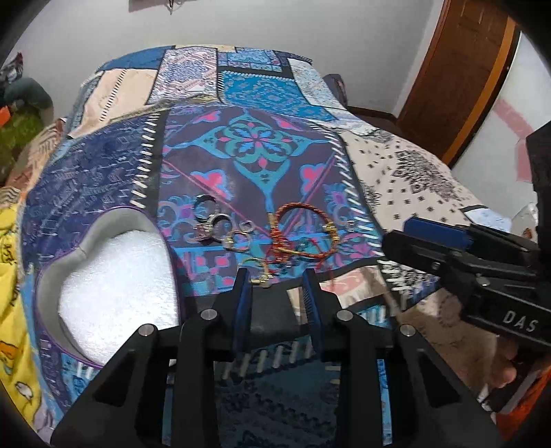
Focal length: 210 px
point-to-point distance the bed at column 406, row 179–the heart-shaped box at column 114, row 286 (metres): 0.284
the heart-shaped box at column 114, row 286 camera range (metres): 0.088
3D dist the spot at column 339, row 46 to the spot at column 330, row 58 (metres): 0.127
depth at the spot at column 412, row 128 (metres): 1.554
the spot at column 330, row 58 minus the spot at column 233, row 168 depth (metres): 0.993
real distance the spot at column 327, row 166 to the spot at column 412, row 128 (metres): 2.003
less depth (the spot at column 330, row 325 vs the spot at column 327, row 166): spot at column 330, row 325
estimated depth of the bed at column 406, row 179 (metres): 0.210
